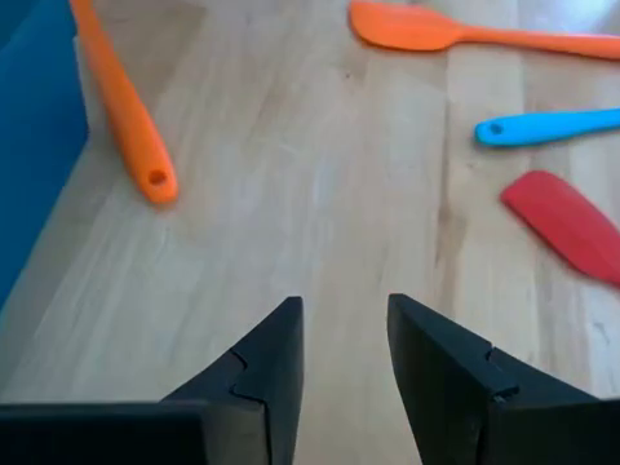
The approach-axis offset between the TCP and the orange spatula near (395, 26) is 0.177 m.
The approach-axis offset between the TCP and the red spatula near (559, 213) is 0.097 m.
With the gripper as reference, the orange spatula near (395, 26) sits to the right.
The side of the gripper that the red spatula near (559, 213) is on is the right.
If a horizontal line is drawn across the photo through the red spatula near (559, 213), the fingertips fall below it.
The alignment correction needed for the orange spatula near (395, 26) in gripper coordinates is 0.044 m right and 0.088 m up.
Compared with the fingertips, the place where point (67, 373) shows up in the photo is lower.
